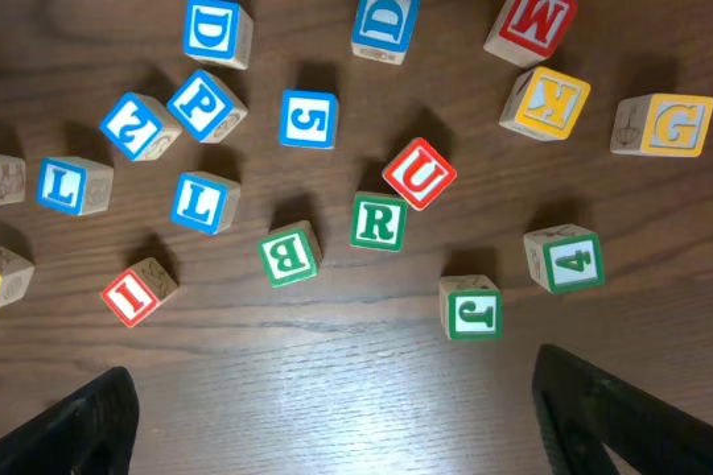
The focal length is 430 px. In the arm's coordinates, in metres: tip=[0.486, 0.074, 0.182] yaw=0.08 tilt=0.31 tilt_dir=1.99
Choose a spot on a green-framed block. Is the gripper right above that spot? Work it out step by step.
Green-framed block: pixel (379, 223)
Where the gripper would land: (352, 249)
Gap right in the picture ≈ 0.017 m
Gap up in the picture ≈ 0.022 m
Picture right, in the arm's axes = (cos(yaw), sin(yaw)) = (cos(0.08), sin(0.08)) = (0.997, 0.080)
Picture up, in the arm's axes = (-sin(yaw), cos(yaw)) = (-0.080, 0.997)
Move = gap right × picture right + gap up × picture up = 0.017 × (0.997, 0.080) + 0.022 × (-0.080, 0.997) = (0.015, 0.023) m
Target = tip + move = (0.486, 0.074) + (0.015, 0.023) = (0.501, 0.097) m
Distance to move = √(0.015² + 0.023²) = 0.027 m
Lined up (within 0.02 m)? 0.027 ≥ 0.02, so no
